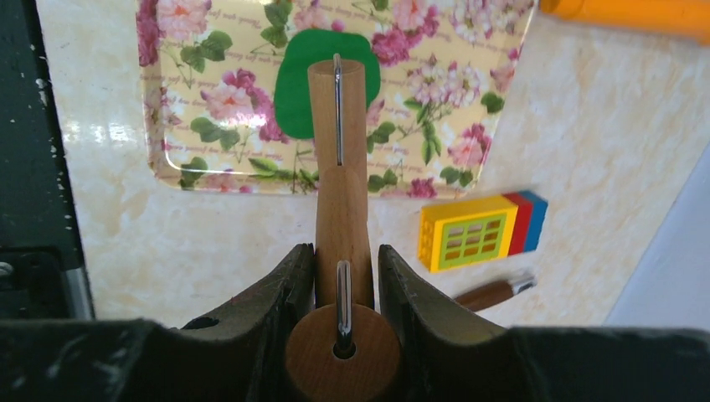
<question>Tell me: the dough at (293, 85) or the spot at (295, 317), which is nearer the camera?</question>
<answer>the spot at (295, 317)</answer>
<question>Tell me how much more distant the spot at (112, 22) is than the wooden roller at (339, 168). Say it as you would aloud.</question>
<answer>five centimetres</answer>
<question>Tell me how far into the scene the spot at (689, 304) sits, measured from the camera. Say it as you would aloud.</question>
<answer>fifty-one centimetres</answer>
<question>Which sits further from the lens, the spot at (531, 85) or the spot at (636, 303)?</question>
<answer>the spot at (636, 303)</answer>
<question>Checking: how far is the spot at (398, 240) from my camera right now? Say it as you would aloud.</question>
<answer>thirty-nine centimetres</answer>
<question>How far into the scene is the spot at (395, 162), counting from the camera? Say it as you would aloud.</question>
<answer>thirty-four centimetres</answer>
